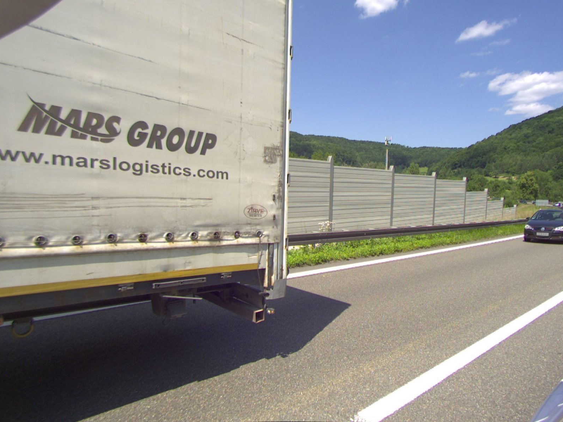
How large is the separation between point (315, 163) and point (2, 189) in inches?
416

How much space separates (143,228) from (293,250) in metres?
6.92

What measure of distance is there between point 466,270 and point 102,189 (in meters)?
8.00

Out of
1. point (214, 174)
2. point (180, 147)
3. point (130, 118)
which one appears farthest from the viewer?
point (214, 174)

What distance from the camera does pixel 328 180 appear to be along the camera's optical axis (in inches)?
497

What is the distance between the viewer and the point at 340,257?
9.47 metres

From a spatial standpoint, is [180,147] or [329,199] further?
[329,199]

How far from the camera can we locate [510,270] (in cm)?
818

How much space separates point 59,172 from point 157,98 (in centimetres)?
83

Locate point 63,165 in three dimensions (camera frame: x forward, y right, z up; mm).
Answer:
(2226, -1359, 276)

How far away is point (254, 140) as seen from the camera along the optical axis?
10.3ft

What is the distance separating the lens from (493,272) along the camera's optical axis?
772 centimetres

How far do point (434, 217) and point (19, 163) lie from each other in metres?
18.5

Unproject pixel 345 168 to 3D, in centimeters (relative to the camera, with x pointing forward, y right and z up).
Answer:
(1319, 246, 154)

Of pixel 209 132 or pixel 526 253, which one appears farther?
pixel 526 253

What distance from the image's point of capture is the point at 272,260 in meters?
8.08

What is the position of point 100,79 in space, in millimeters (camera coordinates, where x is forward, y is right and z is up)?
(2352, -1199, 843)

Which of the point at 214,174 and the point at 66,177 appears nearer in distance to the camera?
the point at 66,177

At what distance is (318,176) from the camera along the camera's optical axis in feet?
40.4

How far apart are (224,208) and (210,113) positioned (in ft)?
2.48

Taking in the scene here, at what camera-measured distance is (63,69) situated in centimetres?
223

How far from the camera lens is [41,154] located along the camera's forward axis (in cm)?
213

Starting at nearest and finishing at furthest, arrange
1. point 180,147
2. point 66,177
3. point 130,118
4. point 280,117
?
point 66,177
point 130,118
point 180,147
point 280,117
